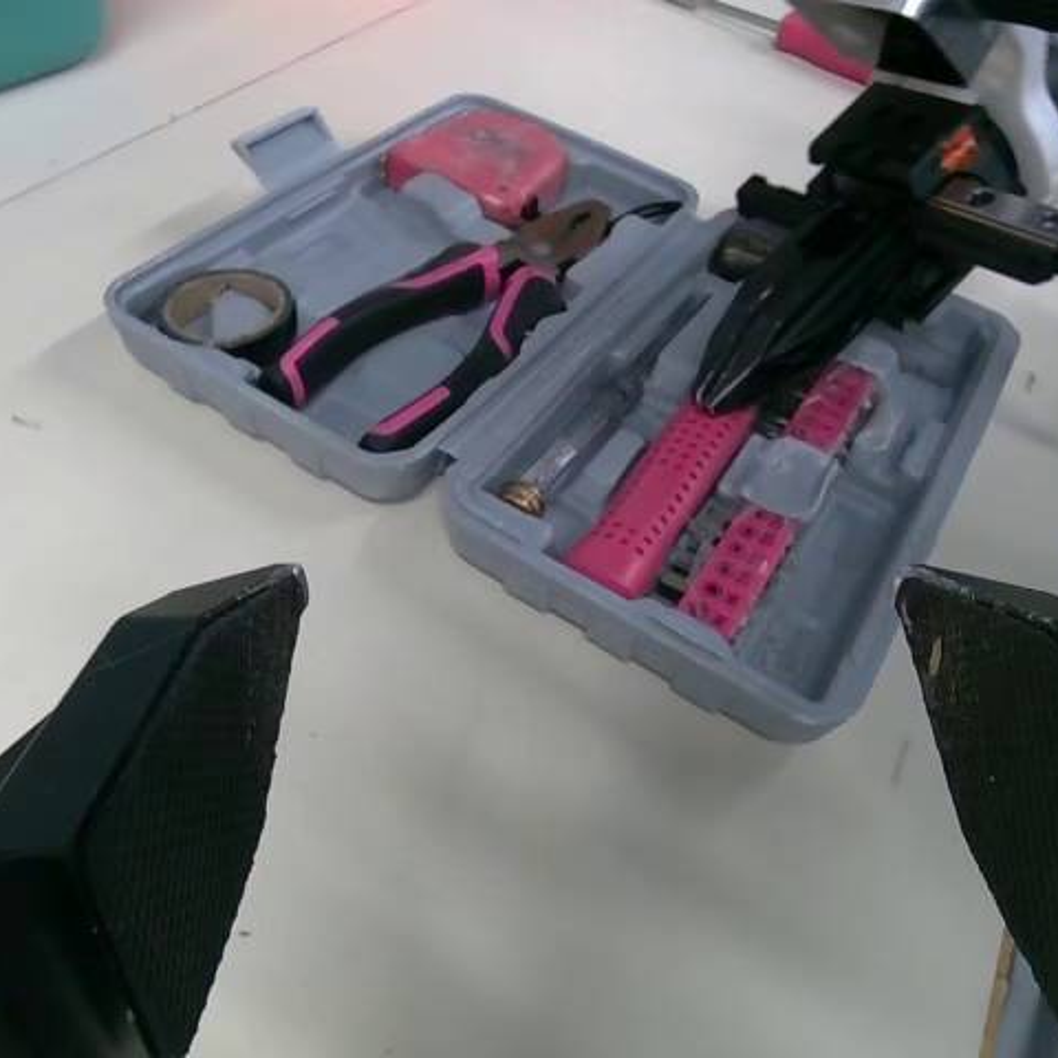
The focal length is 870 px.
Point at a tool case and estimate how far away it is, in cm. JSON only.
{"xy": [327, 230], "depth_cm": 31.6}
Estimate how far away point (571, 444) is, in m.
0.257
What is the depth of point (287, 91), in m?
0.402
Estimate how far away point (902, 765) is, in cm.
21.8
